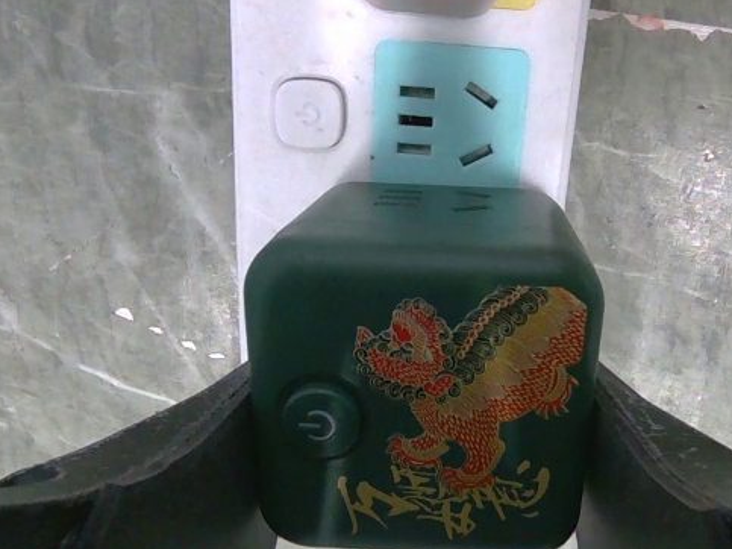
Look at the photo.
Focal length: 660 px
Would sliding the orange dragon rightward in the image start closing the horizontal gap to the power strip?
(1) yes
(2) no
(2)
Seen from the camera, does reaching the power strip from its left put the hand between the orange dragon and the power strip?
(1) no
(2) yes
(1)
